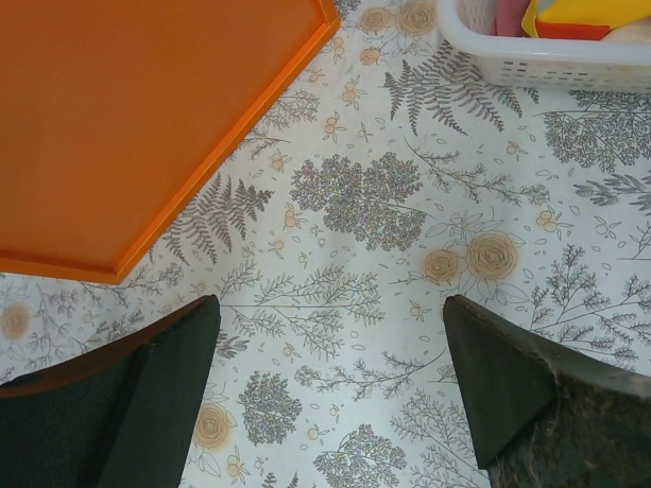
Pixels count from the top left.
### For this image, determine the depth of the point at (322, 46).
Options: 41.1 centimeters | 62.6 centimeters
41.1 centimeters

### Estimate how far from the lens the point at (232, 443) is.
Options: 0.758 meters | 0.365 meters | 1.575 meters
0.365 meters

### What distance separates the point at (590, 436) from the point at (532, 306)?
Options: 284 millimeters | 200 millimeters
284 millimeters

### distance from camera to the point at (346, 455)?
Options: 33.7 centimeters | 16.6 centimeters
33.7 centimeters

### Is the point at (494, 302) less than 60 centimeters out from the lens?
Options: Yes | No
Yes

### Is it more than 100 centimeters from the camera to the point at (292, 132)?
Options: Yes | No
No

